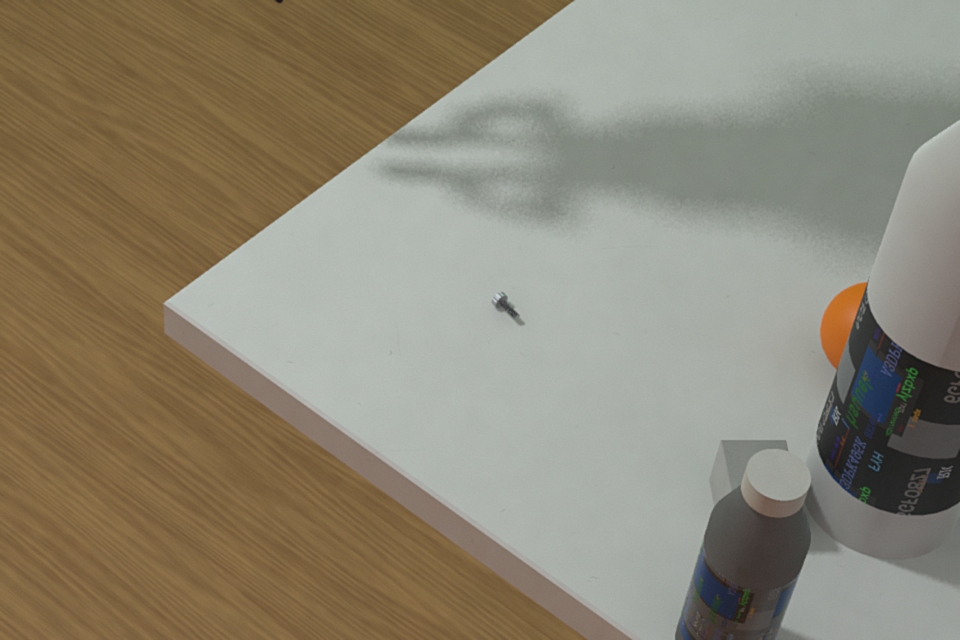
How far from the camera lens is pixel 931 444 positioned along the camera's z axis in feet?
3.144

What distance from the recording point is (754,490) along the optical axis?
34.43 inches

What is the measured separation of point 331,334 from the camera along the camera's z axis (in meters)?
1.104

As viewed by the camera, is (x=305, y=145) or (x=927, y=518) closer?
(x=927, y=518)

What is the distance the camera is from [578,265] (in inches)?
45.66

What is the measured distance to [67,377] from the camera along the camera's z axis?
79.00 inches

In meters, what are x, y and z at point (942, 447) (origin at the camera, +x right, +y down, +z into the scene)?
(0.232, 0.064, 0.960)

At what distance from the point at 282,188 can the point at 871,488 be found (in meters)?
1.327

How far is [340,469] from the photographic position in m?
1.957

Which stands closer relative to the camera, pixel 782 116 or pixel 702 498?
pixel 702 498

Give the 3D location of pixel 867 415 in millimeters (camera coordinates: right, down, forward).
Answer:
(196, 48, 967)

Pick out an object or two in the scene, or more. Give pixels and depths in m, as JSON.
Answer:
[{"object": "bottle", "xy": [750, 554], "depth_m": 0.893}]

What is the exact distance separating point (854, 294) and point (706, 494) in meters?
0.148

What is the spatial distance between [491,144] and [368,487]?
0.782 m

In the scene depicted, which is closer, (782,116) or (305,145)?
(782,116)

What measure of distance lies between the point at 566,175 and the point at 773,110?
0.526ft

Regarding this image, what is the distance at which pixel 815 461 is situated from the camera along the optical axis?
3.384 ft

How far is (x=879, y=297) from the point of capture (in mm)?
928
